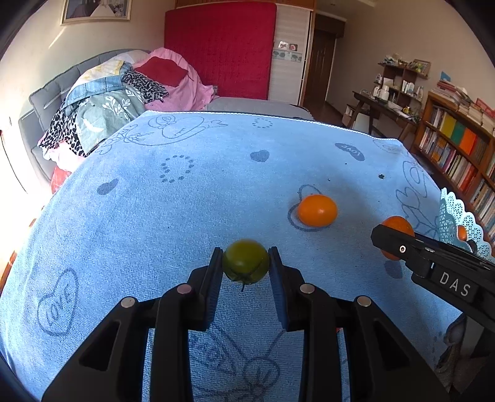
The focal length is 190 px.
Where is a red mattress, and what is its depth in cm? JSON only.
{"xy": [225, 41], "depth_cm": 207.5}
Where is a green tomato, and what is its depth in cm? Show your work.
Position in the image: (246, 260)
Edge pixels: (235, 242), (256, 282)
Apparent size = sqrt((256 - 235)^2 + (282 - 242)^2) = 45 px
Real size: about 2.8 cm
Distance = focal length * real size / apparent size = 190 * 2.8 / 45 = 11.8 cm
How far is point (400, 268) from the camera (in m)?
0.160
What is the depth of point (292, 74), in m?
2.619
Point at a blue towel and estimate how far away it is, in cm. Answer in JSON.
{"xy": [176, 186], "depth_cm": 22.8}
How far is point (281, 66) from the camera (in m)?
2.528
